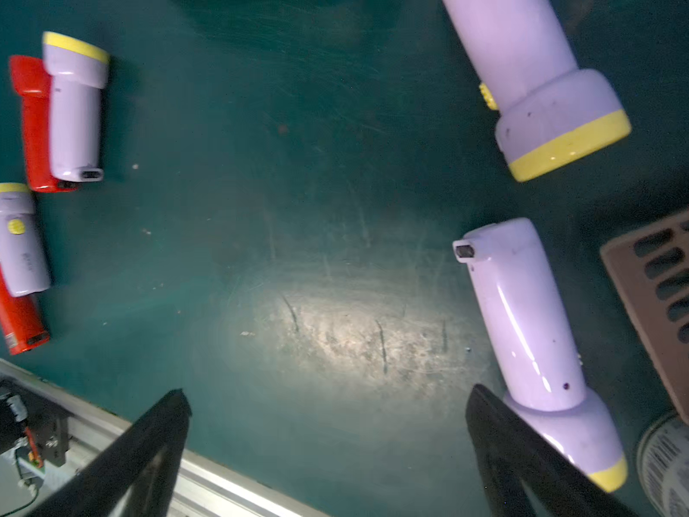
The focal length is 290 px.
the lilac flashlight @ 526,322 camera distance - 155 mm
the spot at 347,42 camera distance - 199 mm
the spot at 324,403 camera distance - 232 mm
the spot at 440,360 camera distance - 205 mm
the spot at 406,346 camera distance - 210 mm
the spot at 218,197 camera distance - 241 mm
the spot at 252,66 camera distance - 220 mm
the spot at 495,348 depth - 167 mm
